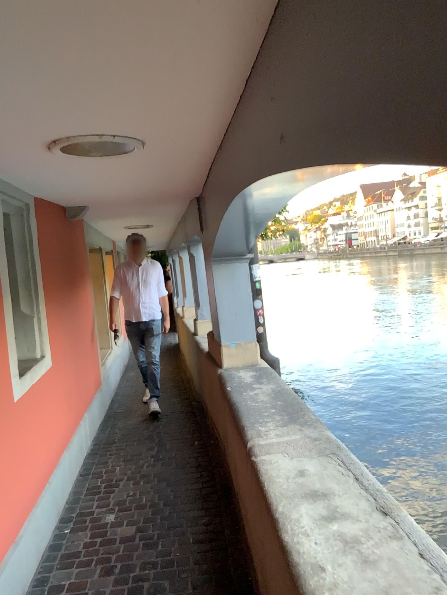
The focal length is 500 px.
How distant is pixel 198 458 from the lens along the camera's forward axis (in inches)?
152

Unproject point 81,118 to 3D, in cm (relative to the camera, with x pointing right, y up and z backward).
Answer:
(-47, 57, -165)

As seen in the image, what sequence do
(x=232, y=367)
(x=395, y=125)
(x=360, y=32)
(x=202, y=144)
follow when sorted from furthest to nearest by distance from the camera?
(x=232, y=367)
(x=202, y=144)
(x=360, y=32)
(x=395, y=125)

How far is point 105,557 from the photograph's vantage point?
260 centimetres

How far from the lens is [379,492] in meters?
1.70

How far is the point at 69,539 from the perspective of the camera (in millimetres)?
2801

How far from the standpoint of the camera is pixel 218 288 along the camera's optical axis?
3.88 m

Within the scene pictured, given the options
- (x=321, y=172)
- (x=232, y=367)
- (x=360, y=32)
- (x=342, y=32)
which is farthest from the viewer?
(x=232, y=367)

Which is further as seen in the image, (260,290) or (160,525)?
(260,290)

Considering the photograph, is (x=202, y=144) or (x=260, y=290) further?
(x=260, y=290)

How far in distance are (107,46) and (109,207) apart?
3.13 meters

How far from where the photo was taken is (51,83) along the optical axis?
1314mm

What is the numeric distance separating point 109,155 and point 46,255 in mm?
1519

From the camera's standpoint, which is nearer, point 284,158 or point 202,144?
point 284,158

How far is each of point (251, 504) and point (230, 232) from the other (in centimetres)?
155

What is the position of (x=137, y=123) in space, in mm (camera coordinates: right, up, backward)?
(-299, 591, -1744)

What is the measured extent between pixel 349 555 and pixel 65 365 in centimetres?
274

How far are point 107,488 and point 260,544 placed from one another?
1.82 m

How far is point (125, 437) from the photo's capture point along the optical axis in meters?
4.43

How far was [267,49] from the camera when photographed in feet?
3.73

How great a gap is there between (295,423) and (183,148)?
4.67ft

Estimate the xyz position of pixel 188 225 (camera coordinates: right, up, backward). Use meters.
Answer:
(-0.30, 0.58, -4.41)

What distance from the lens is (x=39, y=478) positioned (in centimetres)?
286
